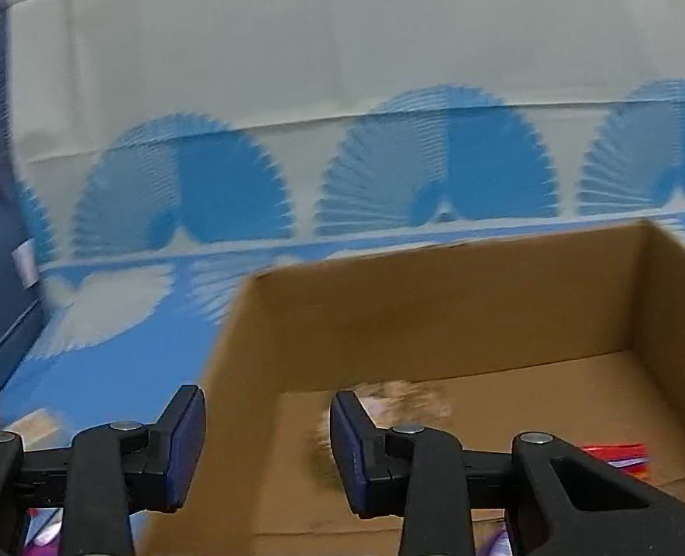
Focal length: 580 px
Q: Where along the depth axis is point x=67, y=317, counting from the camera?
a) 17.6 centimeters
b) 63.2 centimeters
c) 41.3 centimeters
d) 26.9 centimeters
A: b
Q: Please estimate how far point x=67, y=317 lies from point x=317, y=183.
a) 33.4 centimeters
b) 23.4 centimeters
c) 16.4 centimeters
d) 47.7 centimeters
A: a
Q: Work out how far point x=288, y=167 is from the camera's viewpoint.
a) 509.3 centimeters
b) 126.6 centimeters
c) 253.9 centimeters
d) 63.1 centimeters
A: d
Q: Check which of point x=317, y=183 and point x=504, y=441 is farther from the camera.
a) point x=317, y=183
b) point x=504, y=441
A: a
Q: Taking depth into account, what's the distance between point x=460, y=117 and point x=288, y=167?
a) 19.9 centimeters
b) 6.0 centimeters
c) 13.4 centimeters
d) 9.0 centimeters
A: a
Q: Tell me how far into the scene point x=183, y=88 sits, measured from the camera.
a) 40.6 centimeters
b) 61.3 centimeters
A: b
